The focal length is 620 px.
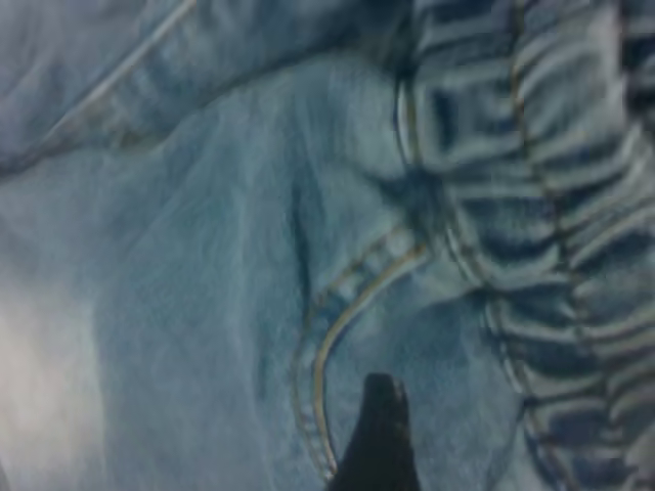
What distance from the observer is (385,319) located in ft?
0.515

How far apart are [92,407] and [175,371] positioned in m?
0.070

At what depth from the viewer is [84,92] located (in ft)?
0.751

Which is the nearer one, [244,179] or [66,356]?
[244,179]

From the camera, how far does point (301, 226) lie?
0.170 m

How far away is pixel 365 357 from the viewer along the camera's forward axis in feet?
0.537

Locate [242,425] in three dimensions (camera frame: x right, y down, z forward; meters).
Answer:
(-0.026, 0.057, 0.205)

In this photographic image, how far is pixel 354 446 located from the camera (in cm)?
9.5

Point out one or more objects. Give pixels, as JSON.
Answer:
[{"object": "waistband", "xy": [553, 205]}]

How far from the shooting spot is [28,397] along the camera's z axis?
1.036ft

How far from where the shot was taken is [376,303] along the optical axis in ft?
0.517

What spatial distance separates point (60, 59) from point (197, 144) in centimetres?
8.2

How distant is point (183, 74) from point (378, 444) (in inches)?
5.35

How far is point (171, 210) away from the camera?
8.19 inches

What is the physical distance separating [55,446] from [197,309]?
15.0 centimetres

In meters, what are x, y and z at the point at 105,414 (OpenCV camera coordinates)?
(-0.091, 0.069, 0.266)
